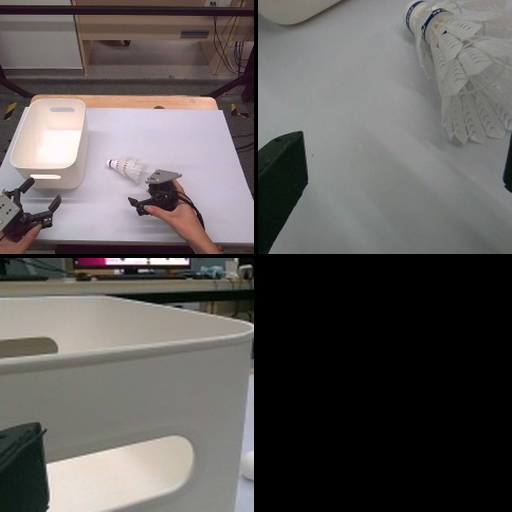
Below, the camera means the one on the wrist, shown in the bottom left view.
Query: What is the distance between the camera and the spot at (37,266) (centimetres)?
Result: The depth is 206.0 centimetres.
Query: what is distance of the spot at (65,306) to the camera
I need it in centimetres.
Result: Maybe 36.4 centimetres.
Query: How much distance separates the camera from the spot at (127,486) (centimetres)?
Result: 29.6 centimetres, roughly.
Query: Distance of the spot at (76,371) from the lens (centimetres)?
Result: Maybe 11.9 centimetres.
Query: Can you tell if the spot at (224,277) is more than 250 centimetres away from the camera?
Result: No.
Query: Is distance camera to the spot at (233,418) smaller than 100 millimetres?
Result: No.
